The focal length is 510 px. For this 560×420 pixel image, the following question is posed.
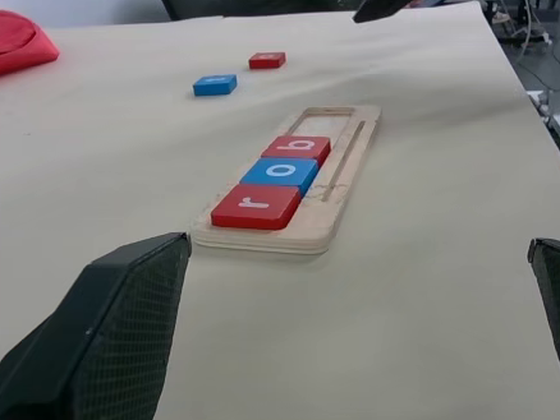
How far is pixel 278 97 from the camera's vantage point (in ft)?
1.270

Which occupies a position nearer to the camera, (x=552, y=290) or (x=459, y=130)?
(x=552, y=290)

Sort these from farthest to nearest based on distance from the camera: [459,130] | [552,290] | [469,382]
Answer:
1. [459,130]
2. [469,382]
3. [552,290]

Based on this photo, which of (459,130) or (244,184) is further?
(459,130)

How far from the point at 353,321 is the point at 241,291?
4.5cm

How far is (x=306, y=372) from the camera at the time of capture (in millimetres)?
142

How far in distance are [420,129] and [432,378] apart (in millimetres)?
199

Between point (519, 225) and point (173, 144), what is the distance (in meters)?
0.213

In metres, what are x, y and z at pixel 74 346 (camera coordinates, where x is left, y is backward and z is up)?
(0.025, -0.063, -0.017)

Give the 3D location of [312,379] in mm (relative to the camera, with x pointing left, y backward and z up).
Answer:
(-9, -139, -48)

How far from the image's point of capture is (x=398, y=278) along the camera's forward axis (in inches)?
6.98

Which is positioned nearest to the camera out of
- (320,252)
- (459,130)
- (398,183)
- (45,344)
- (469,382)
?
(45,344)

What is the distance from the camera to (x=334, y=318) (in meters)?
0.163

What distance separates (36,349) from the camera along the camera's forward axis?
6.4cm

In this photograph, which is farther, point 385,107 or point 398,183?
point 385,107

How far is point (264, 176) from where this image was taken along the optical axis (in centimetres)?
24.0

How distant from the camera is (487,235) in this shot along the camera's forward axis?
7.66 inches

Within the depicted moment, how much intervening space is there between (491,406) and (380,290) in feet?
0.193

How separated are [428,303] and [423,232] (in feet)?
0.153

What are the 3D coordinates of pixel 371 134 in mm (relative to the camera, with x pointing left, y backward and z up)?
(-53, -287, 44)

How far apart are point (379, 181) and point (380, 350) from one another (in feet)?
0.390

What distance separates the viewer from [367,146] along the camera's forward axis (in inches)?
10.81

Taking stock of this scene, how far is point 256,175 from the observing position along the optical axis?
0.241 metres
